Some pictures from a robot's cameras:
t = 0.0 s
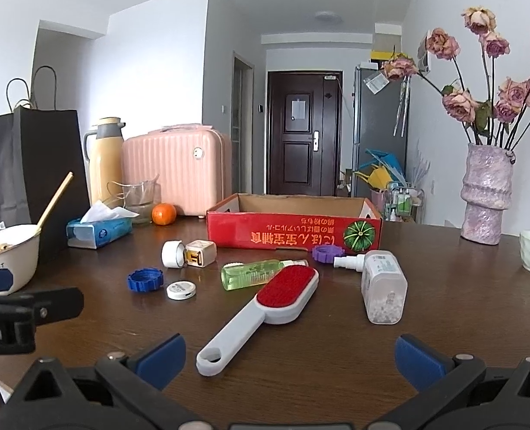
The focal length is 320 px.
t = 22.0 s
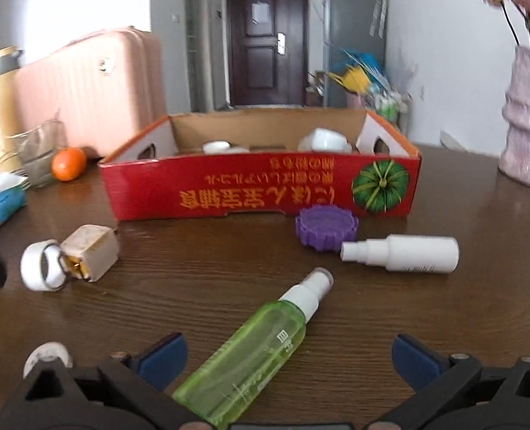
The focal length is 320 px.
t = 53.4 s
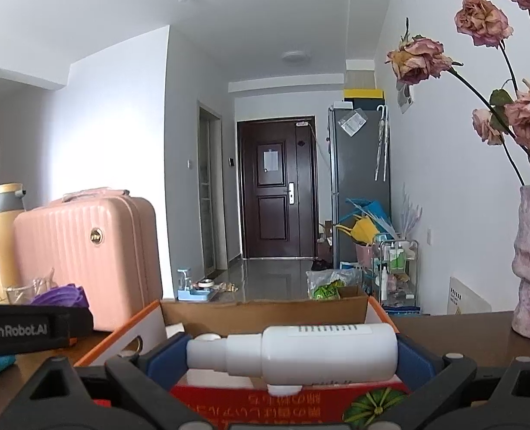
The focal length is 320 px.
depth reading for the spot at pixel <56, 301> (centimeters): 18.5
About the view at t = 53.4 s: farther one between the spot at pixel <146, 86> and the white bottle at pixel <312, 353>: spot at pixel <146, 86>
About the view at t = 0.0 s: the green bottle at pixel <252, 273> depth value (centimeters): 44.2
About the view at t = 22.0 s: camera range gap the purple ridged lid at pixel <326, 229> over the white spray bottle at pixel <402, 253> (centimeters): 3.5
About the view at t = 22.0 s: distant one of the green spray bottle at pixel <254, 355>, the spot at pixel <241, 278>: spot at pixel <241, 278>
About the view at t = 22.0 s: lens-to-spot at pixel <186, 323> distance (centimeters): 20.9
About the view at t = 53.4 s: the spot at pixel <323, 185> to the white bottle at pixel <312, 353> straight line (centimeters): 462.1
